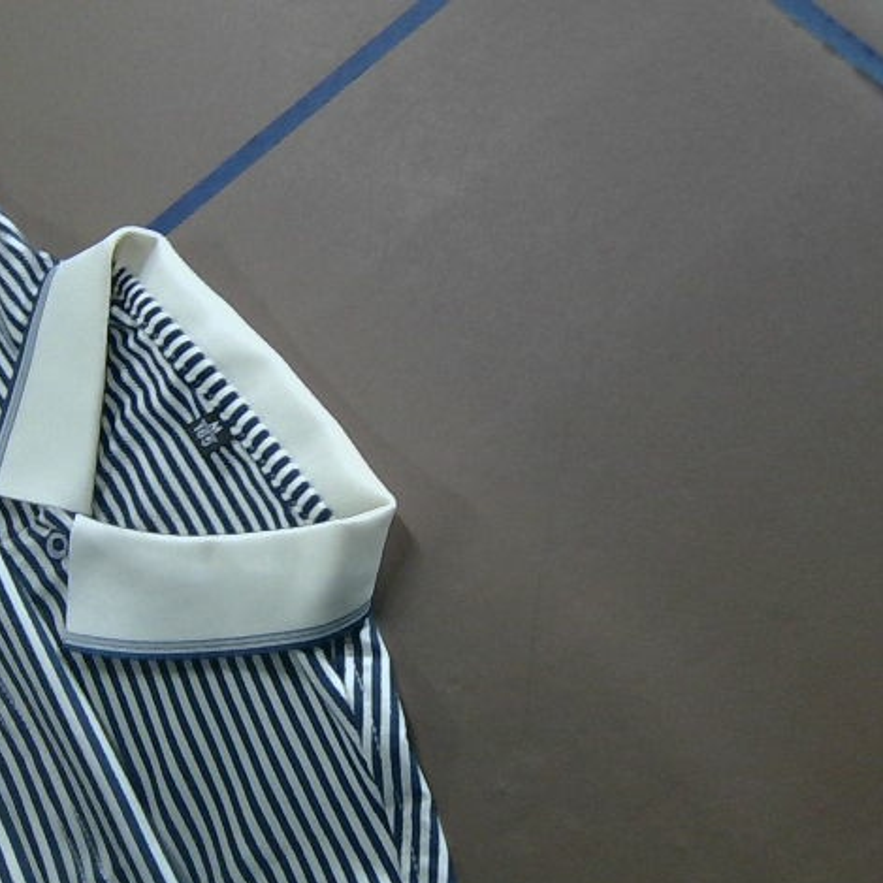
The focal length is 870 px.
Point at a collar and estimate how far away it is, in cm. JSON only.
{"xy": [149, 594], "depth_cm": 30.9}
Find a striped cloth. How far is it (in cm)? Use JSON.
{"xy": [40, 767], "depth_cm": 30.2}
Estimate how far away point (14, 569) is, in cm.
32.4
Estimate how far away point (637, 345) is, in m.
0.306
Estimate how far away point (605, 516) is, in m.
0.293
